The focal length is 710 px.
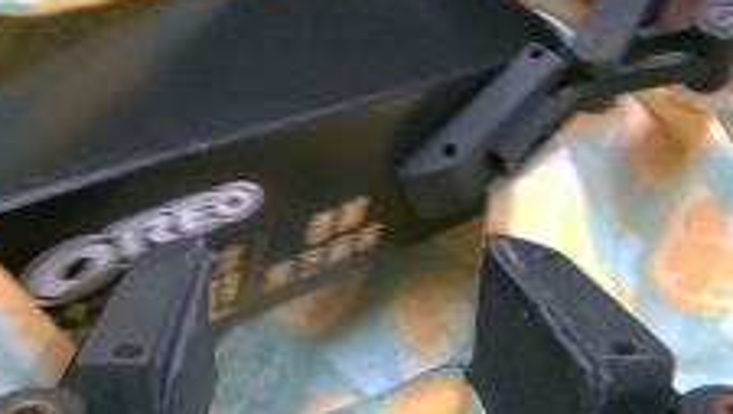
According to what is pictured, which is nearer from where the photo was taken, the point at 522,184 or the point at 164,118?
the point at 164,118

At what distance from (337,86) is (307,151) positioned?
0.014 meters

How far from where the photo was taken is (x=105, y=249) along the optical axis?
3.93 inches

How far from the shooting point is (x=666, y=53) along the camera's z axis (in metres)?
0.153

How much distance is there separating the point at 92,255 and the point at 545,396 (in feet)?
0.219

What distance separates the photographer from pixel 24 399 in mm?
72

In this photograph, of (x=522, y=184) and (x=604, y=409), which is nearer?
(x=604, y=409)

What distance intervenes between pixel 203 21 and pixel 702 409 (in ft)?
0.355

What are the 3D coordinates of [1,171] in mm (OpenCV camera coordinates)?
(-54, -5, 100)

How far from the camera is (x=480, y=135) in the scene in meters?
0.146

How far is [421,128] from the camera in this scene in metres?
0.145

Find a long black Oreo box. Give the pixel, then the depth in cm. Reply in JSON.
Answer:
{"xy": [206, 115], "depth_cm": 11.7}

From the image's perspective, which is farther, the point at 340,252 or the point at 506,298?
the point at 340,252

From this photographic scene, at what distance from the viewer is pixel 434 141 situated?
0.147 metres

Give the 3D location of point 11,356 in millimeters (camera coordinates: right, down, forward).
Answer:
(-48, 20, 90)

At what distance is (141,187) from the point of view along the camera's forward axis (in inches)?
4.28

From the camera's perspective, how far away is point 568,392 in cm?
7.3

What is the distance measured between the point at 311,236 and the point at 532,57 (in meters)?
0.059
